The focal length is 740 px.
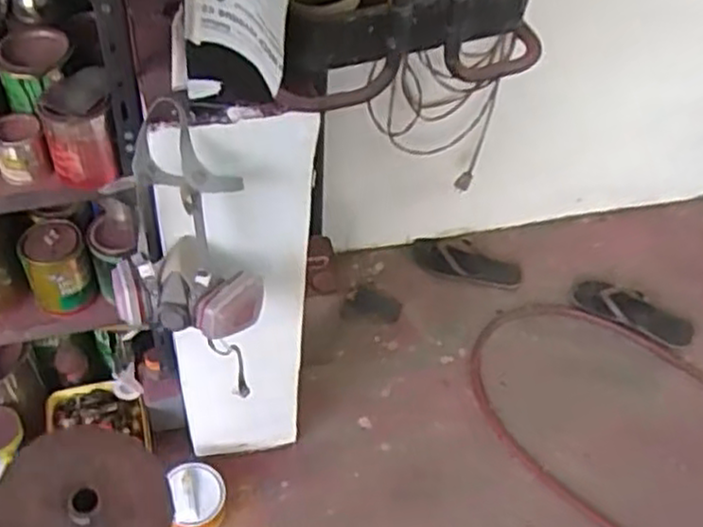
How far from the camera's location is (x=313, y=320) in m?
1.60

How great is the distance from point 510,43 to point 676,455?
0.97 m

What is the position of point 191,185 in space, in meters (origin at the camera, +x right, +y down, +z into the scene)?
(-0.198, -0.096, 0.899)

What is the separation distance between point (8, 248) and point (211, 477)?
0.60m

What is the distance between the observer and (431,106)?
162.0 centimetres

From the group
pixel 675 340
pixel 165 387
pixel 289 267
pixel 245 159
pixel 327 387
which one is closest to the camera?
pixel 245 159

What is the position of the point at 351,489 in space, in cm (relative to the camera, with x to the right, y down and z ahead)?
(-0.1, 47.3, 154.6)

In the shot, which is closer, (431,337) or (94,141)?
(94,141)

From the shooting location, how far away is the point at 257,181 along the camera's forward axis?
3.235ft

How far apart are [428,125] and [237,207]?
73.0cm

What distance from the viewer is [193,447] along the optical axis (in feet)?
4.97

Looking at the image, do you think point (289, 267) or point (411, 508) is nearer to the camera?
point (289, 267)

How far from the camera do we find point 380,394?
1690 mm

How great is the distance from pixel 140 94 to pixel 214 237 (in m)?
0.23

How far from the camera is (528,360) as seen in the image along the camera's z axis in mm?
1805

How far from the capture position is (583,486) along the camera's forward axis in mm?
1649

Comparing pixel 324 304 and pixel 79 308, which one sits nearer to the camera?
pixel 79 308

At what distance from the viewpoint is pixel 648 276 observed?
194.9 centimetres

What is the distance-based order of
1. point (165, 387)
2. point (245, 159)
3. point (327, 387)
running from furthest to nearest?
1. point (327, 387)
2. point (165, 387)
3. point (245, 159)

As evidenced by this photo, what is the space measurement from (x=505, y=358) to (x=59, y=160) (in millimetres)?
1168

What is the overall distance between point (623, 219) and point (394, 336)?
745 millimetres

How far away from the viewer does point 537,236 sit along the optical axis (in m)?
2.02

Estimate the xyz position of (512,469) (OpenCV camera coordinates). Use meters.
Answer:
(0.341, 0.444, 1.634)
